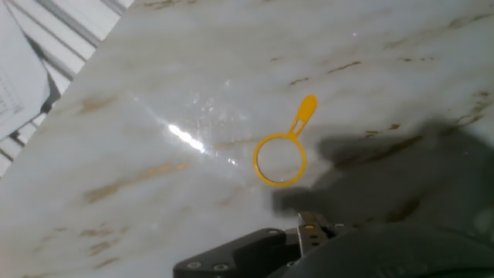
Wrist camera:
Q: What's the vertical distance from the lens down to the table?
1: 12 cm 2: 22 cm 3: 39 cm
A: 3
